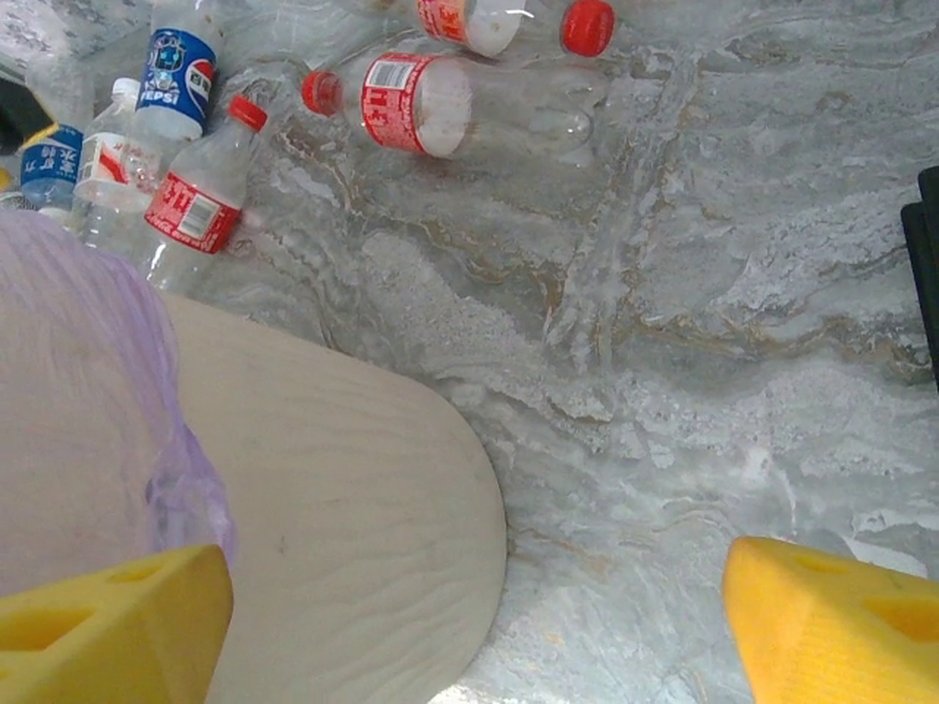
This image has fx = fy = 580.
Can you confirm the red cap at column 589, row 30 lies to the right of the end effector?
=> Yes.
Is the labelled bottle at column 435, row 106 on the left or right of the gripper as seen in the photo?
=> Going by the photo, left.
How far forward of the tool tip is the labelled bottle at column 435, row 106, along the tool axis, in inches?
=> About 13.1 in.
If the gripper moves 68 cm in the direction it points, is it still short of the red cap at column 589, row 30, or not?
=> No.
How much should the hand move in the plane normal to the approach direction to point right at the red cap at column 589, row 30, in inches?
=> Move 2.7 in right and 4.0 in up.
